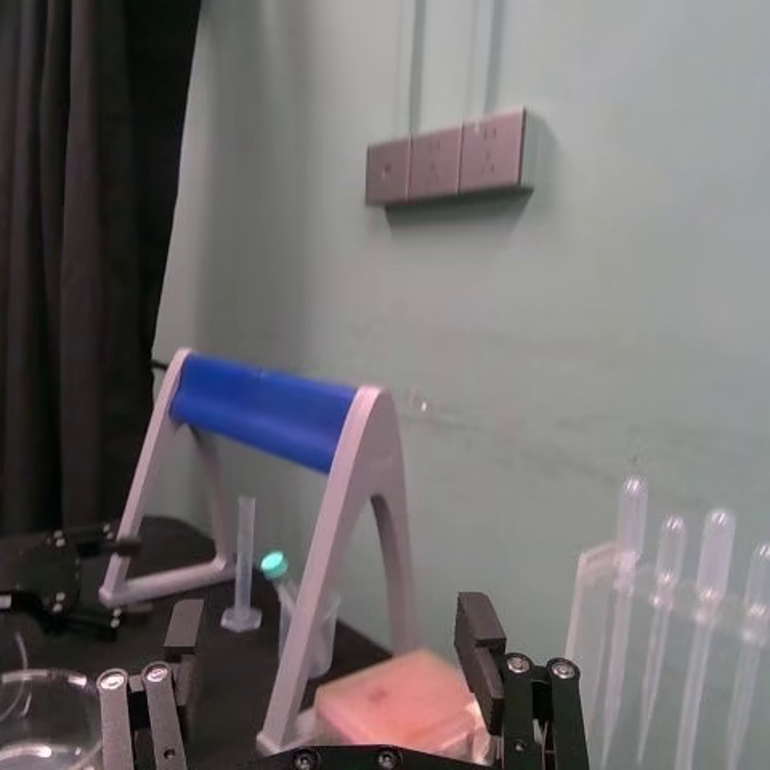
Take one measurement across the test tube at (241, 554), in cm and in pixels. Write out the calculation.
Real size ≈ 13.9 cm
Edge pixels: (241, 496), (241, 631)
Size in pixels = 631 − 496 = 135 px
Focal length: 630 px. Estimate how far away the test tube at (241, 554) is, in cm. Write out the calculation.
Distance from the camera = focal length × real size / size in pixels = 630 × 13.9 / 135 = 64.9 cm
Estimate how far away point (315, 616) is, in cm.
45.8
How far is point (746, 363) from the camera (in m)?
0.603
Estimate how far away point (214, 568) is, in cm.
74.9
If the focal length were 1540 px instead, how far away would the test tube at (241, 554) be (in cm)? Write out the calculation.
Distance from the camera = focal length × real size / size in pixels = 1540 × 13.9 / 135 = 158.6 cm
